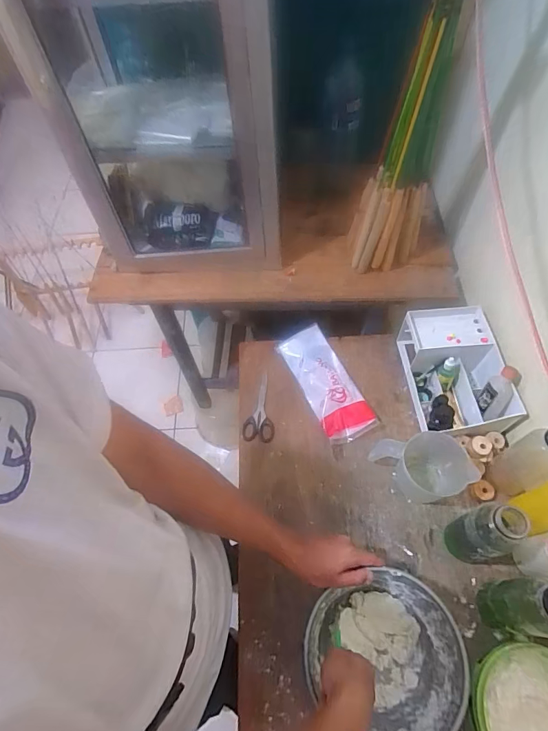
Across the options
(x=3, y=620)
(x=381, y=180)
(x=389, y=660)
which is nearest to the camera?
(x=3, y=620)

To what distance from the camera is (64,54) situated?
777 millimetres

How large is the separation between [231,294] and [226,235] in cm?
12.3

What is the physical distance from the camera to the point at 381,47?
34.77 inches

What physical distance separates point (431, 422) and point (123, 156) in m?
0.714

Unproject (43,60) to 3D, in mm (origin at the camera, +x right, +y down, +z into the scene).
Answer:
(-303, -401, 522)

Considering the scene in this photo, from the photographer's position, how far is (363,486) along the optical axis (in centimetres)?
69.9

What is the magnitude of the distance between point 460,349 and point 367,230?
29.2 centimetres

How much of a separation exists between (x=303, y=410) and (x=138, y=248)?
48.1cm

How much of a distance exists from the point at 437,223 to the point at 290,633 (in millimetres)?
875

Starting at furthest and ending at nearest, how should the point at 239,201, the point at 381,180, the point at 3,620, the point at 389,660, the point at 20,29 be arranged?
the point at 239,201 > the point at 381,180 > the point at 389,660 > the point at 20,29 > the point at 3,620

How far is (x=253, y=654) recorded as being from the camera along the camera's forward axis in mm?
585

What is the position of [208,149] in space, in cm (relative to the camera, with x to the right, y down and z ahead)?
(-11.5, -37.9, 69.5)

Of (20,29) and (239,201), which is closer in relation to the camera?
(20,29)

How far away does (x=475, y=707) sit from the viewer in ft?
1.654

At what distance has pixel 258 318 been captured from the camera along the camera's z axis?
4.241 ft

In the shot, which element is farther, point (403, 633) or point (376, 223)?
point (376, 223)

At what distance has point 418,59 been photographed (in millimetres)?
563

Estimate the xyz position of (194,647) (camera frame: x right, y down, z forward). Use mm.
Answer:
(-83, 295, 416)

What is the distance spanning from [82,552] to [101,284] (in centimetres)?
67.8

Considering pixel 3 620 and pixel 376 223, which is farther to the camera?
pixel 376 223

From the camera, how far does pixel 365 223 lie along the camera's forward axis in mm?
783

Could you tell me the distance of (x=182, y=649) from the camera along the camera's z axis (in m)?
0.382
